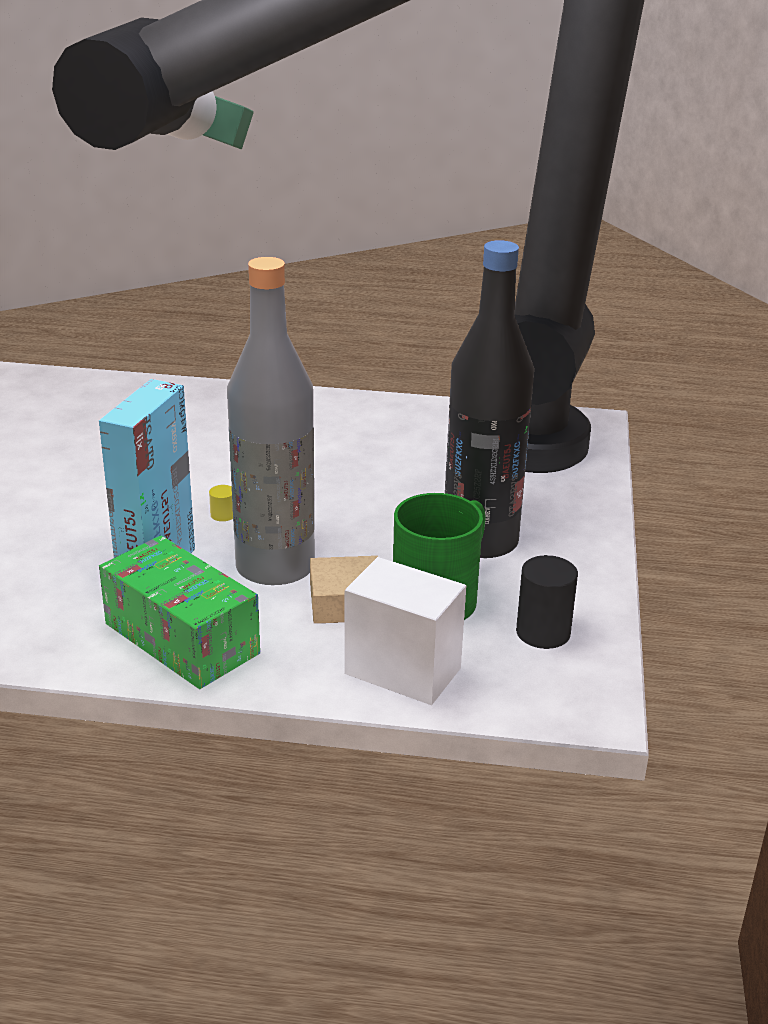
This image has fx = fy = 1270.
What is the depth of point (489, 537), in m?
1.222
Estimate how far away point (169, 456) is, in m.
1.145
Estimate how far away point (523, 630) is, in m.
1.116
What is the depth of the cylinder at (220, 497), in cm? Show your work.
Actual size ~ 3.5 cm
Endpoints: (220, 485), (221, 520)
Size in pixels = sqrt((221 - 220)**2 + (520 - 485)**2) = 35 px
Distance = focal length * actual size / size in pixels = 1270 * 3.5 / 35 = 127.0 cm
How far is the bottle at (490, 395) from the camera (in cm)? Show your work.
Actual size ~ 30.5 cm
Endpoints: (481, 557), (500, 241)
Size in pixels = sqrt((500 - 481)**2 + (557 - 241)**2) = 317 px
Distance = focal length * actual size / size in pixels = 1270 * 30.5 / 317 = 122.2 cm
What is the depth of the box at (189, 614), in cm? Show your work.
Actual size ~ 14.9 cm
Endpoints: (111, 560), (251, 658)
Size in pixels = sqrt((251 - 111)**2 + (658 - 560)**2) = 171 px
Distance = focal length * actual size / size in pixels = 1270 * 14.9 / 171 = 110.7 cm
